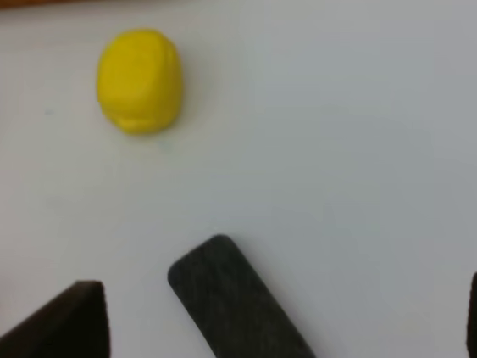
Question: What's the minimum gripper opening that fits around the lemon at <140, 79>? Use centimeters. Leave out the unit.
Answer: 6.0

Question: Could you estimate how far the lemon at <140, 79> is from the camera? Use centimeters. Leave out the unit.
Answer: 35.0

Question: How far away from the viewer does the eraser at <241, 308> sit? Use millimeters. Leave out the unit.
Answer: 320

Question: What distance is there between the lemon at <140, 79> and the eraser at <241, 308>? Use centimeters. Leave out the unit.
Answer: 16.7

